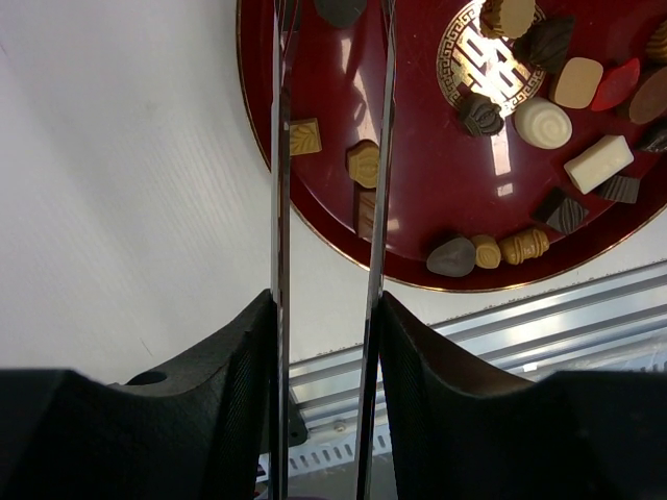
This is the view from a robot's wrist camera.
farther from camera: pixel (263, 299) than pixel (364, 291)?
Nope.
Length of the straight line joining pixel (249, 231) and pixel (364, 291) (mm)?
About 97mm, straight-line.
Compare the depth of pixel (133, 110) and pixel (156, 292). Which is farther?
Pixel (156, 292) is farther.
I'd like the distance from the camera to pixel (249, 231). Answer in mm.
Estimated at 289mm.
What's the range from the camera to pixel (484, 25) (mm)?
Somewhere near 235mm.
